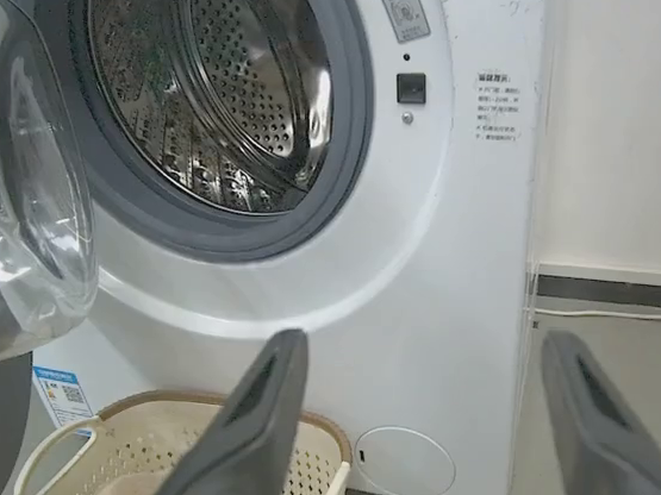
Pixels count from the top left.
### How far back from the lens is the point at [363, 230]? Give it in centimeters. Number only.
52.5

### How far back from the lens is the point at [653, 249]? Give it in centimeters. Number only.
94.6

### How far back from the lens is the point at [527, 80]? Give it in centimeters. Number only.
40.2

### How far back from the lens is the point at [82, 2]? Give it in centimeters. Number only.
60.9

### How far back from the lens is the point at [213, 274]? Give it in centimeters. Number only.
61.5

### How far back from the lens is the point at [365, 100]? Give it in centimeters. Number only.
47.2

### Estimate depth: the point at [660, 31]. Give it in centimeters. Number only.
81.5

